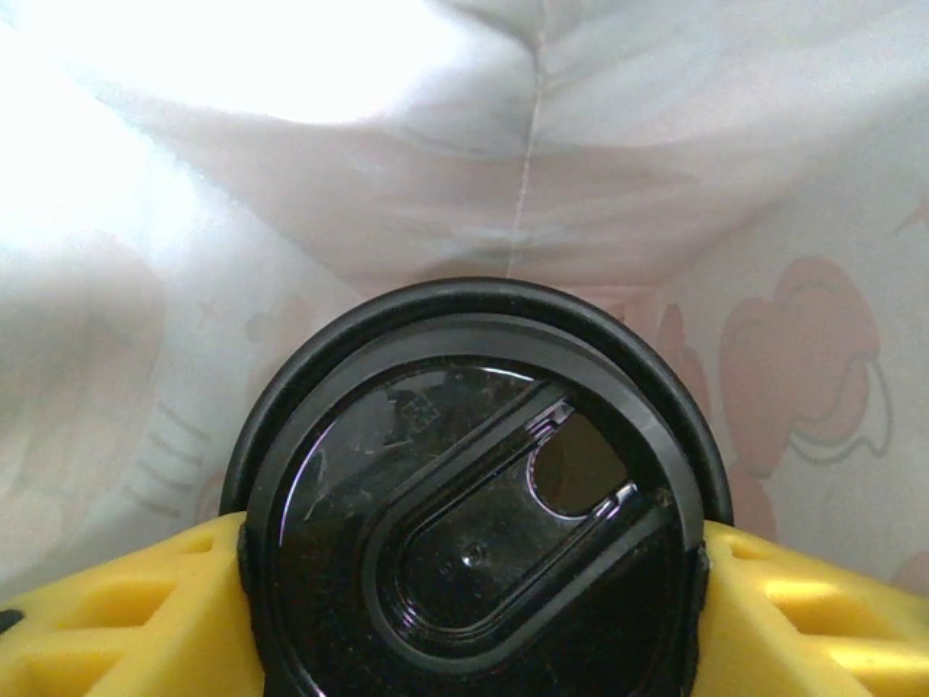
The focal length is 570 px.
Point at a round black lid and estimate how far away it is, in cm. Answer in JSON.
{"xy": [472, 490], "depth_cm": 8.4}
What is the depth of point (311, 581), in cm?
8.2
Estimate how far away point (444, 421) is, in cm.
8.5
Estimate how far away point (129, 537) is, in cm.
11.5
